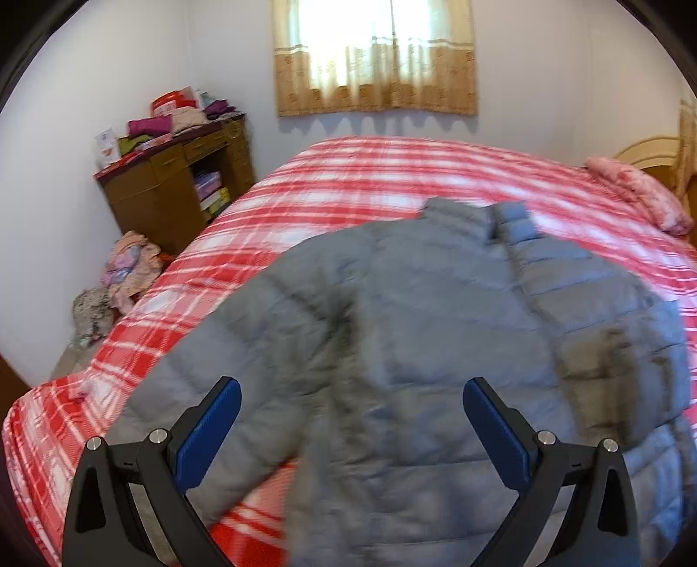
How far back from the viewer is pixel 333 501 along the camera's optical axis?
0.445 ft

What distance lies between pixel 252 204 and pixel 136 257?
1.199m

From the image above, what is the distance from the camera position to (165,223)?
123.9 cm

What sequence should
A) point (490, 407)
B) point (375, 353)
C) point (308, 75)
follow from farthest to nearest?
point (308, 75)
point (375, 353)
point (490, 407)

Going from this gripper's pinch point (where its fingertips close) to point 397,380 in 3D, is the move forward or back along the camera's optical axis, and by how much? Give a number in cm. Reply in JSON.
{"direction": "forward", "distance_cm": 5.2}

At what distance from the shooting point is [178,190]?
1270mm

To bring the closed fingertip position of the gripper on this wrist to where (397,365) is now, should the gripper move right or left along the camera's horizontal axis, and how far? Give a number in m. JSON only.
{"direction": "right", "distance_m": 0.036}

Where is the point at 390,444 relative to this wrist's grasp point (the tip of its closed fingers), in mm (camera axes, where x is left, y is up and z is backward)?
(-27, -59, -27)

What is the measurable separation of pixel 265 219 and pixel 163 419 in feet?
1.328

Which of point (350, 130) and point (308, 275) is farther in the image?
point (350, 130)

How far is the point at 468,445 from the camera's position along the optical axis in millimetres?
152

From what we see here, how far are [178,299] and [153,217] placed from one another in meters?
1.363

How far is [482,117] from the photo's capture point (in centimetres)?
152.4

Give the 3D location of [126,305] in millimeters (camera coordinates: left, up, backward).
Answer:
(1266, -22, -1135)

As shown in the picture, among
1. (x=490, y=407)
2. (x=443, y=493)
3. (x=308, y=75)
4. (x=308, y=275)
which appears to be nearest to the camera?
(x=490, y=407)

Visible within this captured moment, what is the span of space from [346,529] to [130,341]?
34.8 cm

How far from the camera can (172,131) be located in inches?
46.57

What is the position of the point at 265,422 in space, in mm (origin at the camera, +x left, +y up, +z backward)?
(67, -96, -191)

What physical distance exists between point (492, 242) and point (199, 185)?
186.2 centimetres

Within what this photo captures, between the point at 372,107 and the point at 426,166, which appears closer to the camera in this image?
the point at 426,166

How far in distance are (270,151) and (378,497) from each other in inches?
96.64

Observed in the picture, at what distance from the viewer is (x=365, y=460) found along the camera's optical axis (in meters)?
0.152

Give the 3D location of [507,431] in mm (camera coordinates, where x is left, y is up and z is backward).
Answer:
(-52, -43, -70)

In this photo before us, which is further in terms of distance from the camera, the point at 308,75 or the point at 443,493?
the point at 308,75

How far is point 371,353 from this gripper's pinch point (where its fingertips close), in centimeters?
6.3

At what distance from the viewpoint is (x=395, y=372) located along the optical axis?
186 mm

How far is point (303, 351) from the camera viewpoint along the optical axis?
0.757 ft
